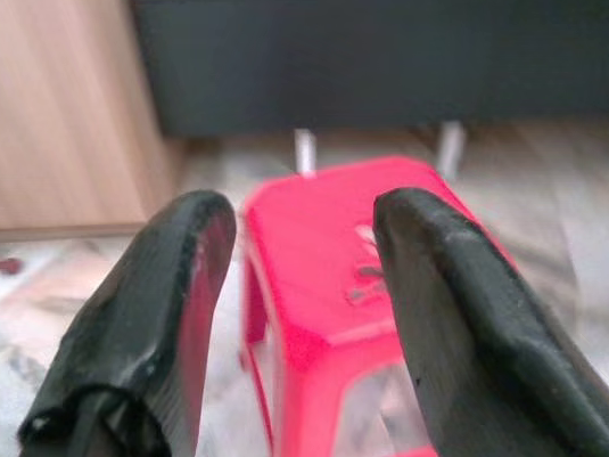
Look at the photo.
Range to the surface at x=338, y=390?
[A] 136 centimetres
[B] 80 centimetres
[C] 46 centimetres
C

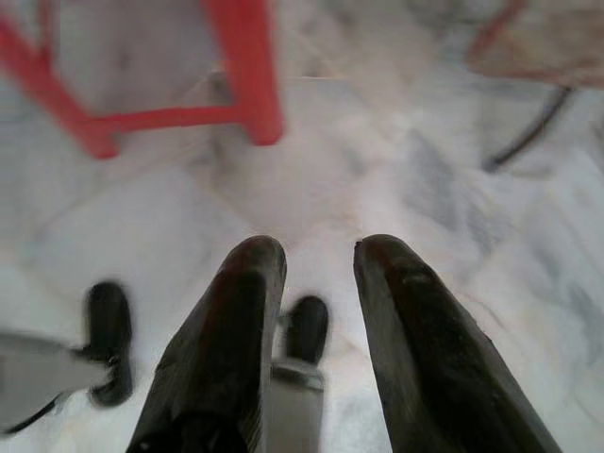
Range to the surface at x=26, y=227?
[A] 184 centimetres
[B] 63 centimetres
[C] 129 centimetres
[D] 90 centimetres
B

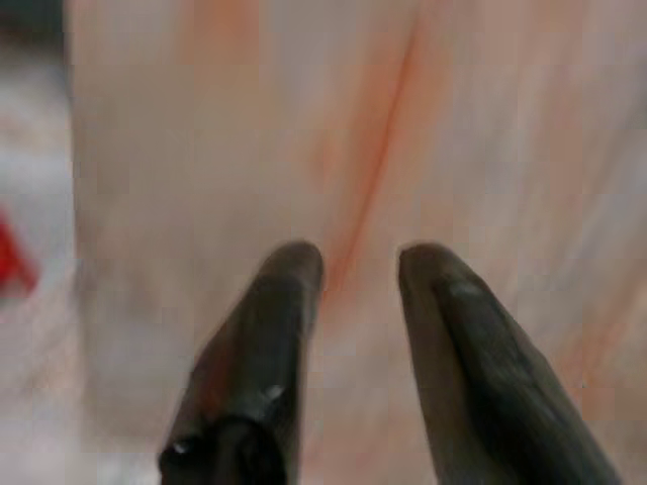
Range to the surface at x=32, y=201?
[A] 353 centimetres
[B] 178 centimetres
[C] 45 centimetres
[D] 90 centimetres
D

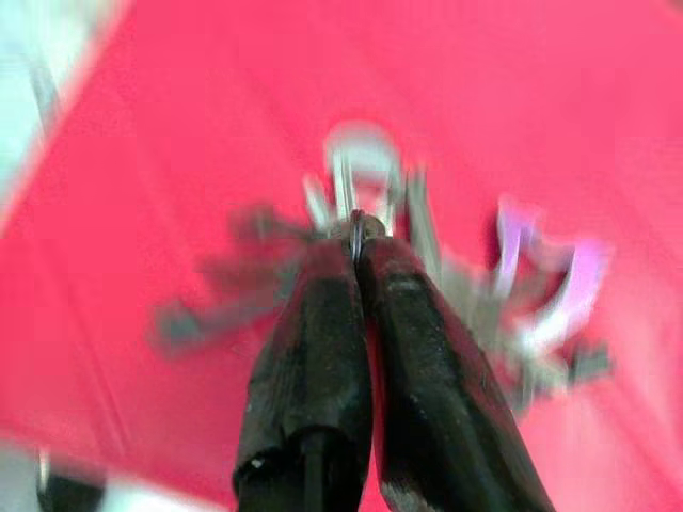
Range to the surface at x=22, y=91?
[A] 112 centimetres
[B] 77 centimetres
B

